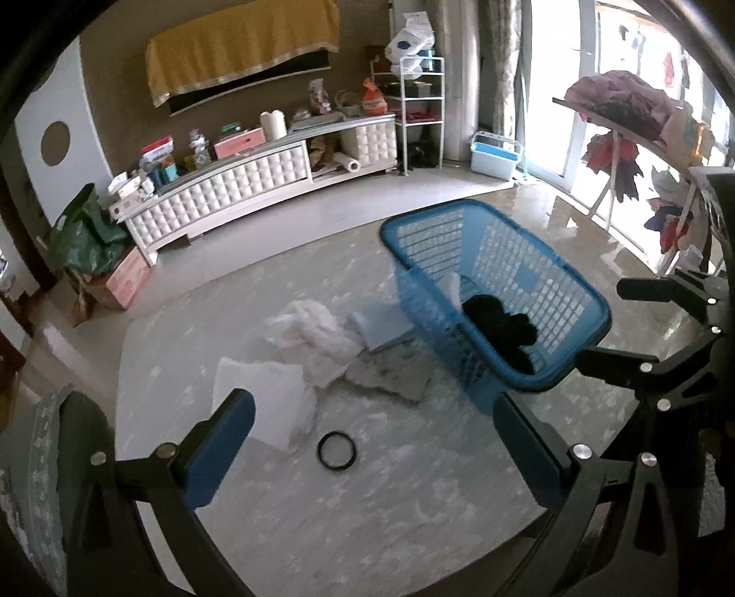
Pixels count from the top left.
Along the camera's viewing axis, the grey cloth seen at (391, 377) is 32.6 cm out.
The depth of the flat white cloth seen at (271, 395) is 29.2 cm.
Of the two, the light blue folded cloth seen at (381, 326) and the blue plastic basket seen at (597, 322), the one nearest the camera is the blue plastic basket.
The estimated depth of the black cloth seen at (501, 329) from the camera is 28.7 cm.
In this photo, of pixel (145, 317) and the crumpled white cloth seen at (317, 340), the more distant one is pixel (145, 317).
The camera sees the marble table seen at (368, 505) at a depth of 23.6 cm.
